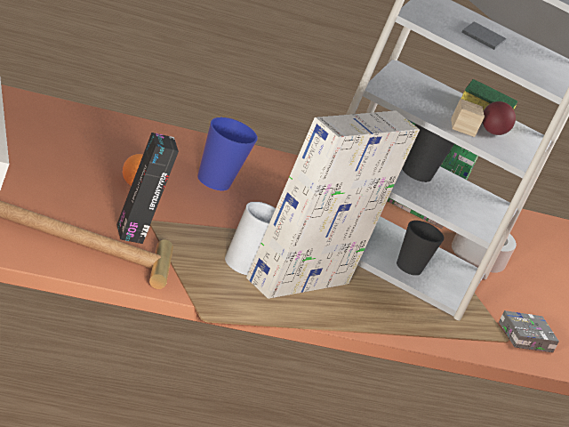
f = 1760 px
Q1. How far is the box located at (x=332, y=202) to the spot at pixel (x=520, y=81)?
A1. about 1.2 feet

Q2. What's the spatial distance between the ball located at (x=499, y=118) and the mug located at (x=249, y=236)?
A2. about 1.5 feet

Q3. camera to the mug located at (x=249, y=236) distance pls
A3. about 9.3 feet

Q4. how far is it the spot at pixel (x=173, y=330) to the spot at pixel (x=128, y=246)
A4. about 5.3 feet

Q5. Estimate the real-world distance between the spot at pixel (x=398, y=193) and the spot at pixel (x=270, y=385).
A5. about 4.7 feet

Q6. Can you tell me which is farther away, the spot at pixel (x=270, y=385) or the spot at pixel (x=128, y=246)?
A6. the spot at pixel (x=270, y=385)

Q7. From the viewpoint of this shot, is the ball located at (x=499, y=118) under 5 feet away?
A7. nope

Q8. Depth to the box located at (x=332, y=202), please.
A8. about 9.2 feet

